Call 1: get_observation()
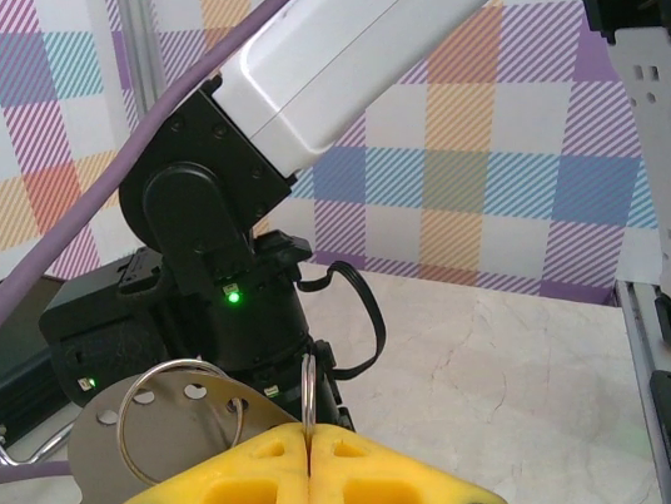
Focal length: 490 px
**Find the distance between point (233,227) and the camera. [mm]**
About 203 mm.

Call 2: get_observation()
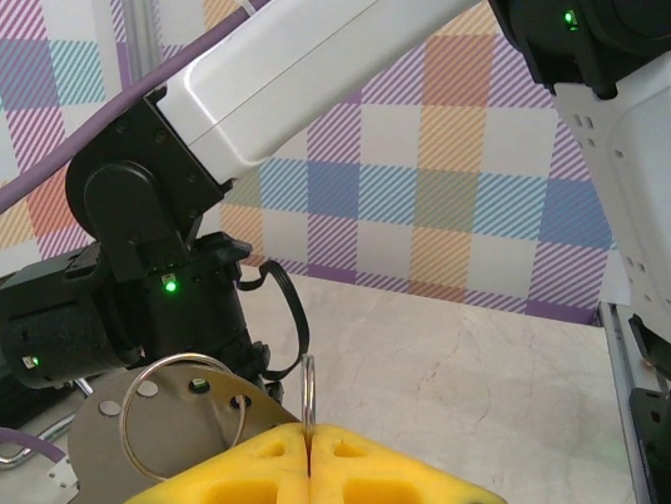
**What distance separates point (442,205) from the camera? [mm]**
About 734 mm.

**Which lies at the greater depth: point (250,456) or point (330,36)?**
Point (330,36).

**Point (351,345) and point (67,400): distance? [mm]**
About 306 mm.

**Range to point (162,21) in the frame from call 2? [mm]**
About 804 mm.

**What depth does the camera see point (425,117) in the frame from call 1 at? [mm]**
About 696 mm.

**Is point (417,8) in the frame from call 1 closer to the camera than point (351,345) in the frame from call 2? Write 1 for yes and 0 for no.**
1

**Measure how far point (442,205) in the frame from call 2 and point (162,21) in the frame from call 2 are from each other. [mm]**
About 544 mm.

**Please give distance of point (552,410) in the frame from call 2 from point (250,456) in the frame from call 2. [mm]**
About 466 mm.

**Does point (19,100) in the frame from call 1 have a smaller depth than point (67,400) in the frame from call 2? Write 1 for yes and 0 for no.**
0

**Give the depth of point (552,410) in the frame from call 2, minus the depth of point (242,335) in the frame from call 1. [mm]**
234 mm.

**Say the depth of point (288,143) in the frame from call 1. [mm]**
About 204 mm.

